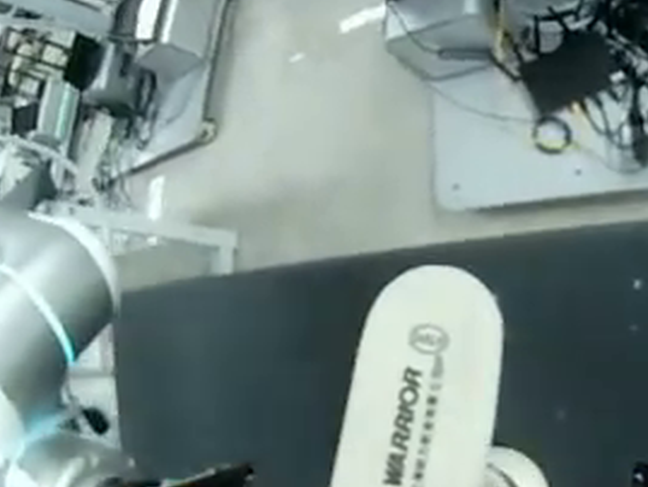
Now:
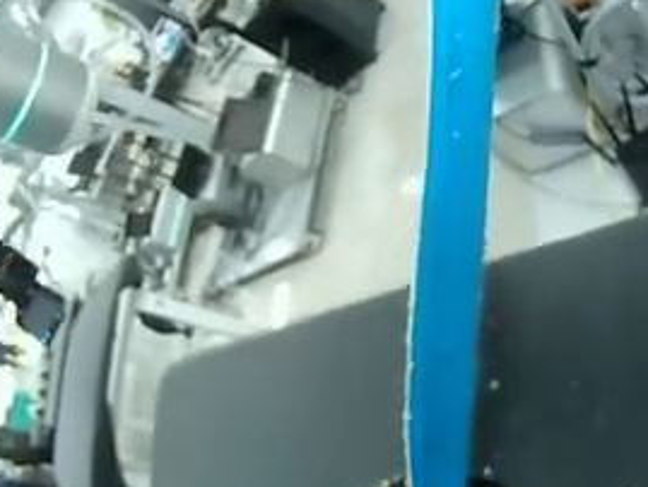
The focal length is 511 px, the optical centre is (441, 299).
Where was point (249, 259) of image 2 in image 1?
[142, 148]
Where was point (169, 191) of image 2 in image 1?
[56, 82]
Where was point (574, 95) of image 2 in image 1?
[486, 19]
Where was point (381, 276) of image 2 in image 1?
[279, 165]
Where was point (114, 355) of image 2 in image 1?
hidden
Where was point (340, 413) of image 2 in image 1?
[331, 349]
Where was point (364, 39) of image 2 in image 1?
out of view
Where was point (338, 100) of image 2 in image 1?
out of view
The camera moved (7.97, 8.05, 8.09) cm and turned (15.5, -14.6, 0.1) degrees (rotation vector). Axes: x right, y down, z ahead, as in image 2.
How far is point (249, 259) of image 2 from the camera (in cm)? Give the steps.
In image 1: (142, 148)
Lens distortion: too large to triangulate
Estimated depth ≈ 204.9 cm
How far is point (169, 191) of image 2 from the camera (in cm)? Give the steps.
In image 1: (56, 82)
Lens distortion: too large to triangulate
Estimated depth ≈ 279.6 cm
